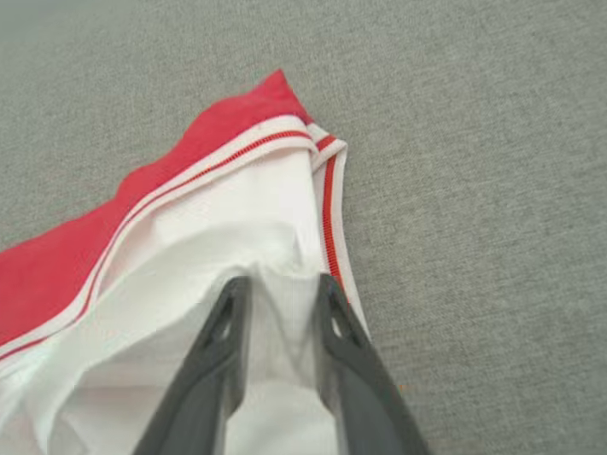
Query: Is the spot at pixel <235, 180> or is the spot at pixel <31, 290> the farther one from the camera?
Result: The spot at pixel <31, 290>.
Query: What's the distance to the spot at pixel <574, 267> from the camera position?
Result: 149 millimetres.
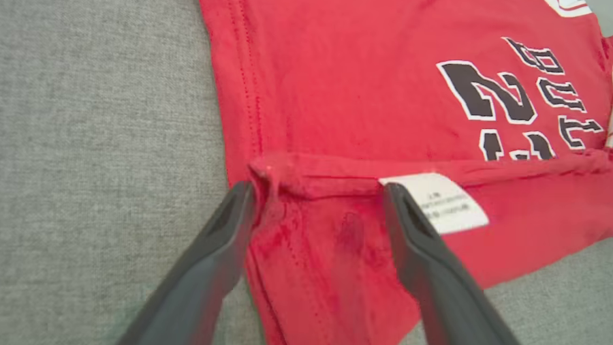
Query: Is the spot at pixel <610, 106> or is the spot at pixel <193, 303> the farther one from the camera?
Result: The spot at pixel <610, 106>.
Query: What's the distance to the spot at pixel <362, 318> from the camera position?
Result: 133 millimetres.
